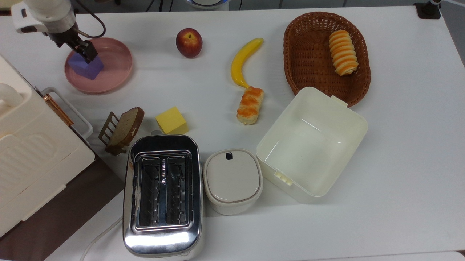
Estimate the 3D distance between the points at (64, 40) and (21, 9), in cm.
10.6
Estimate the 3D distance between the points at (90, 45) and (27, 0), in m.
0.203
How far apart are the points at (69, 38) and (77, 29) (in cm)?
3.1
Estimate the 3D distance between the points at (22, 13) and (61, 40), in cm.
9.7
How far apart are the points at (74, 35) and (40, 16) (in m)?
0.112
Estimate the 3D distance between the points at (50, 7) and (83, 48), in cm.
16.5
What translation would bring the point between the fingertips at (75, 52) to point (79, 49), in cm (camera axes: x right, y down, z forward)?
3.9, 0.7, -6.1
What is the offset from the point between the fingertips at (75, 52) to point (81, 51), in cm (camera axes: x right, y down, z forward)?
4.5, 1.2, -5.9
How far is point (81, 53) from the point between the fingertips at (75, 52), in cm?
7.6
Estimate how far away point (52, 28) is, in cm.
72.7
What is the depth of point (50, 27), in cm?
72.2
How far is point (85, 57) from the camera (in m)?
0.871
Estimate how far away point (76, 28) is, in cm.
79.5
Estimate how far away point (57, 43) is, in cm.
89.4
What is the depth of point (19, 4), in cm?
71.6
